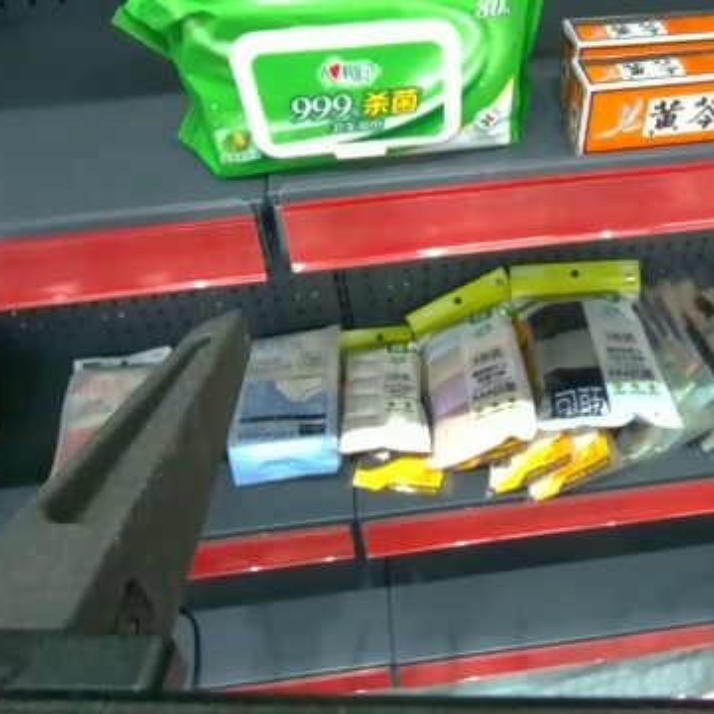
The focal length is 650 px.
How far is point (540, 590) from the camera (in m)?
0.991
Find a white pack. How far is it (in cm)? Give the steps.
Location: (383, 415)
Edge pixels: (344, 389), (421, 389)
Size in pixels = 421 − 344 = 77 px
Real size ≈ 8.7 cm
Distance = focal length × real size / size in pixels = 650 × 8.7 / 77 = 73.4 cm
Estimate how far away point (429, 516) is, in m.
0.681
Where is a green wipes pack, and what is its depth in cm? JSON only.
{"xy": [326, 80], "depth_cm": 33.2}
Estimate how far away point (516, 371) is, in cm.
69.6
